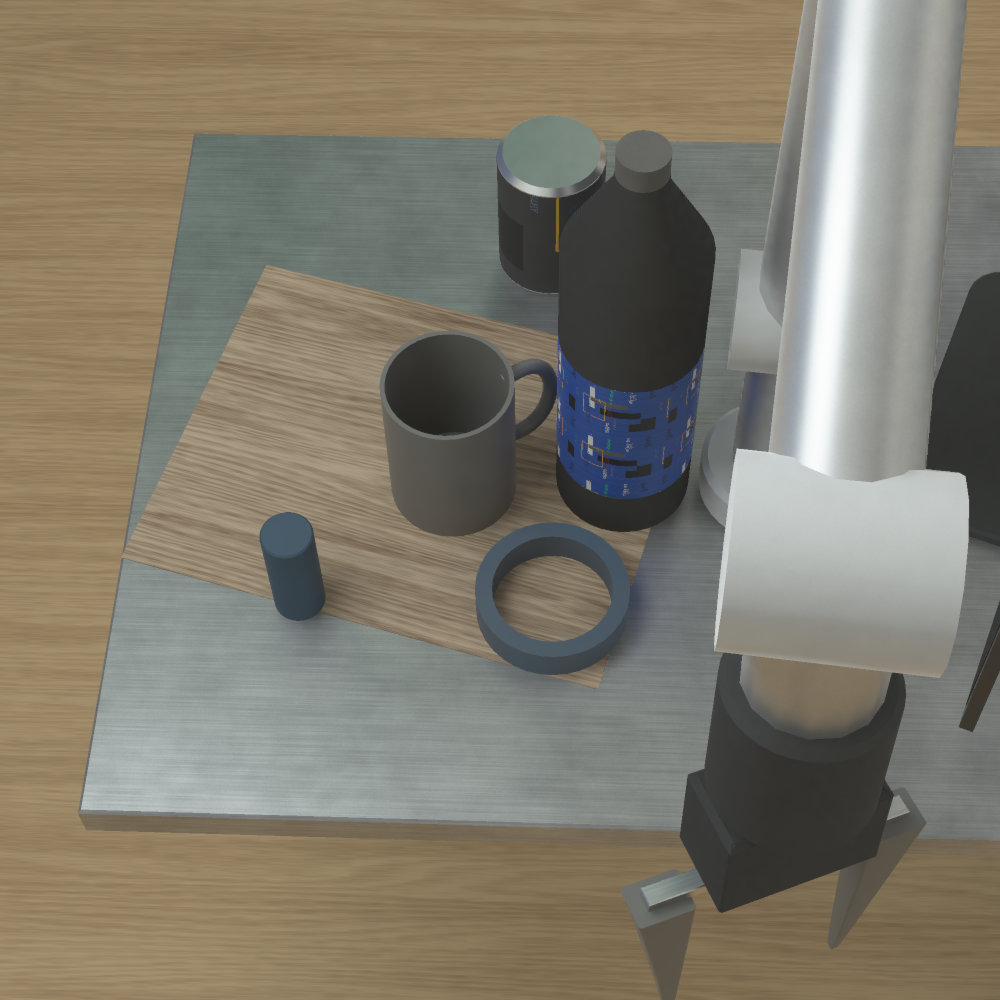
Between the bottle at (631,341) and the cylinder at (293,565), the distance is 251 mm.
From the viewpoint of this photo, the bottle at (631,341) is 1059 mm away.
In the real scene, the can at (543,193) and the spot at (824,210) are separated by 599 mm, point to point.
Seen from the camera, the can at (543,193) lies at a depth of 1249 mm.
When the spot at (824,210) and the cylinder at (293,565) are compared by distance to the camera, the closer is the spot at (824,210).
